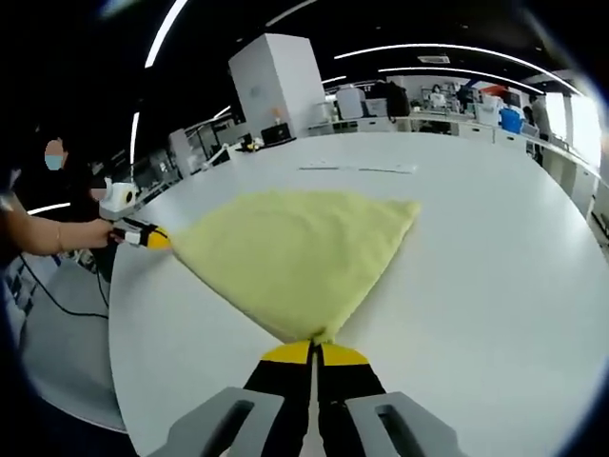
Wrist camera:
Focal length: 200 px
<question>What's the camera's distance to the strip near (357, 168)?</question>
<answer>The camera is 16.0 inches from the strip near (357, 168).</answer>
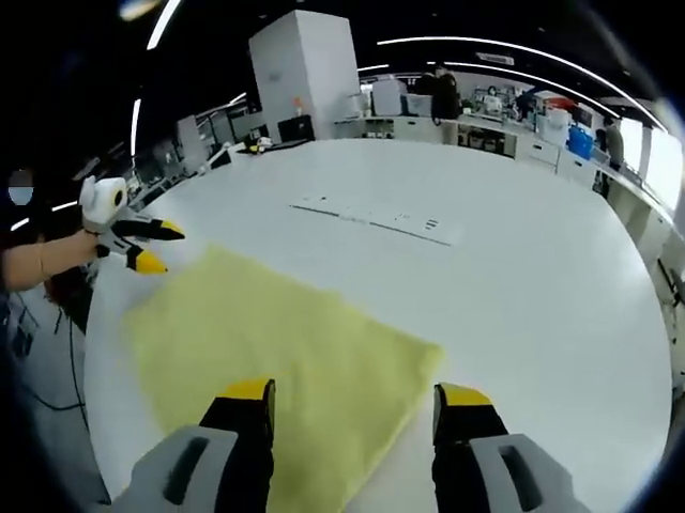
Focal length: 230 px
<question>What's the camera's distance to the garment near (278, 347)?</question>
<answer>The camera is 7.2 inches from the garment near (278, 347).</answer>
